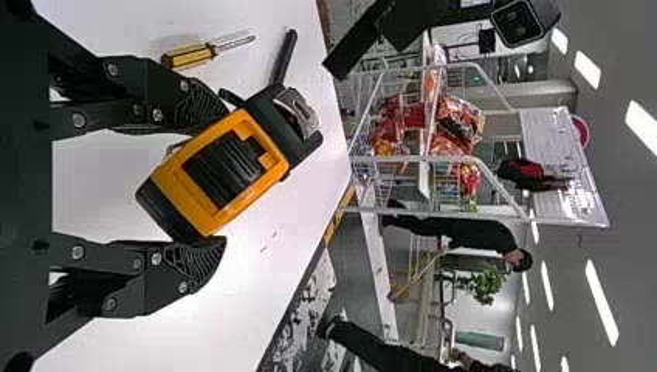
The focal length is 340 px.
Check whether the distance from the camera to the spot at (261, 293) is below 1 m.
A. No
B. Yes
B
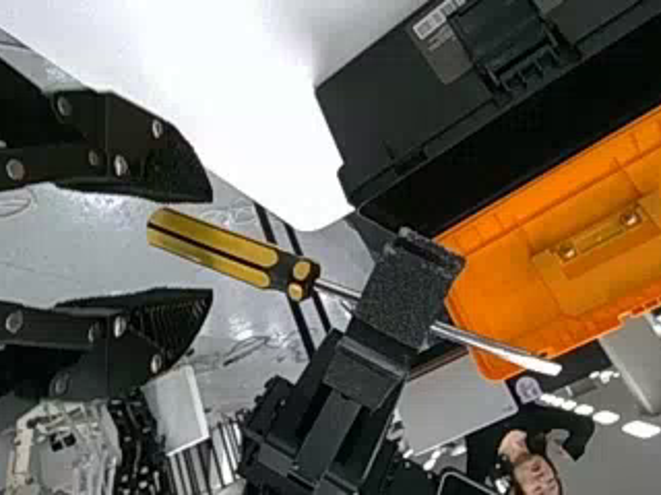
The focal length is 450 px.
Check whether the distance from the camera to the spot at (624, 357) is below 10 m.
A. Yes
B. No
A
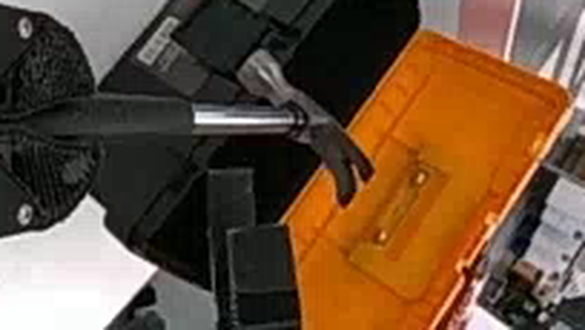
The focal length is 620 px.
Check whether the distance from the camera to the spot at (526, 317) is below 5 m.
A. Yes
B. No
B
